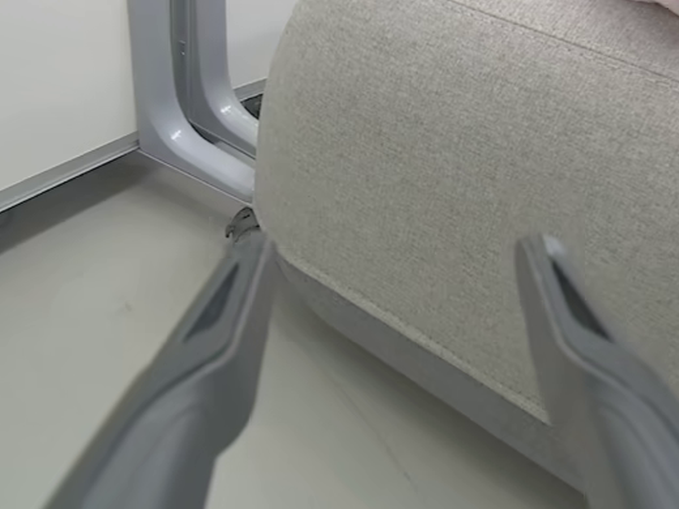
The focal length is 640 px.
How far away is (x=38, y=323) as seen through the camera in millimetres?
572

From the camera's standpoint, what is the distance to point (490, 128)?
0.328 m

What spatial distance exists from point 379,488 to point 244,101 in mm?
496

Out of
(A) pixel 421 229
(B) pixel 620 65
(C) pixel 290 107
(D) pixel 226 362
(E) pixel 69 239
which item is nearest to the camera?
(D) pixel 226 362

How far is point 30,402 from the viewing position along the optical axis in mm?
514

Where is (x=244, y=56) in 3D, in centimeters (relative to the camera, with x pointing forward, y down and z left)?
(74.2, -23.0, 10.9)

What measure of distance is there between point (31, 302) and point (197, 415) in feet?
1.869

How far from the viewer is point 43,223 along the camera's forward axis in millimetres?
667

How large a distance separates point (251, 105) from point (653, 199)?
1.914ft

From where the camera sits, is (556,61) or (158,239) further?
(158,239)

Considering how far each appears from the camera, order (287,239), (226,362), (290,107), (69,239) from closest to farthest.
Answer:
(226,362), (290,107), (287,239), (69,239)

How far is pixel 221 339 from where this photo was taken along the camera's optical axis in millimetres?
84

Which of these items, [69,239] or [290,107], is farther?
[69,239]

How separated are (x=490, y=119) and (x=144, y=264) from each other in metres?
0.417

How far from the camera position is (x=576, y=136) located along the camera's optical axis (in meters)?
0.303

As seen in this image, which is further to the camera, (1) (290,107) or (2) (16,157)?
(2) (16,157)

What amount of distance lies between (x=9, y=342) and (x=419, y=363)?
0.337m

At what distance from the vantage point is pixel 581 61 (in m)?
0.302

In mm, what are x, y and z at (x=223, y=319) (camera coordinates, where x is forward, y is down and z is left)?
(88, 8, 15)

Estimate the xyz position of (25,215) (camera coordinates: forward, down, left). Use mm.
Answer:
(673, -40, 312)

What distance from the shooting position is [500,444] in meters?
0.519

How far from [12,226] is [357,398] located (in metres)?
0.384

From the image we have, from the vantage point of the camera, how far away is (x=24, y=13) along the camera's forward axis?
50.4 centimetres
